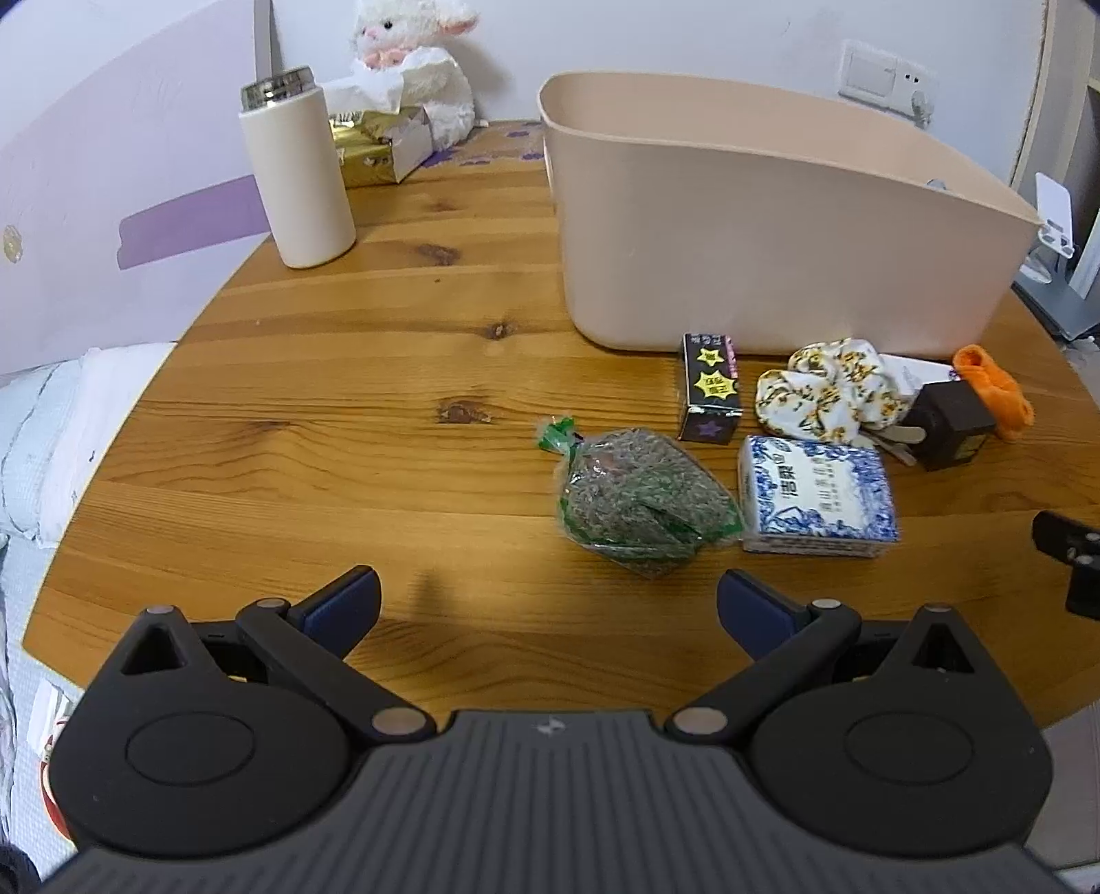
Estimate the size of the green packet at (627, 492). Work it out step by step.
Physical span ≈ 7.2 cm
Opposite edges: (562, 462), (732, 542)
Span in the image = √((732 − 562)² + (542 − 462)²) = 188 px
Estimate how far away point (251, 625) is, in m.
0.081
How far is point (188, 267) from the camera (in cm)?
63.0
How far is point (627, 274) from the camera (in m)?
0.216
